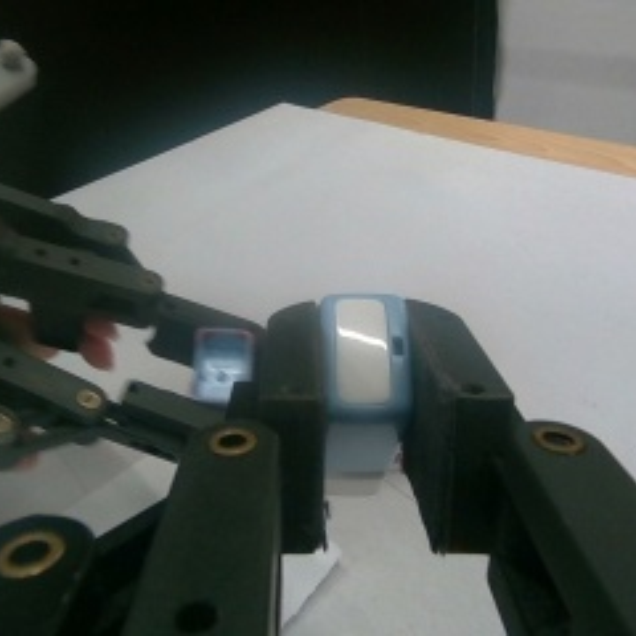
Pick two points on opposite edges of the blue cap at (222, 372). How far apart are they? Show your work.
Actual size ≈ 2.3 cm
Opposite edges: (222, 329), (222, 404)
Apparent size = 404 - 329 = 75 px
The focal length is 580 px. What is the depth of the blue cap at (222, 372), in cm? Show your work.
Distance from the camera = focal length · actual size / apparent size = 580 · 2.3 / 75 = 17.8 cm
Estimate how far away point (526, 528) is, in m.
0.07
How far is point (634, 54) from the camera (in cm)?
144.1
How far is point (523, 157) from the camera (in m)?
0.45
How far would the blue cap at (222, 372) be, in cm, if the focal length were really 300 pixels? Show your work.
Distance from the camera = focal length · actual size / apparent size = 300 · 2.3 / 75 = 9.2 cm
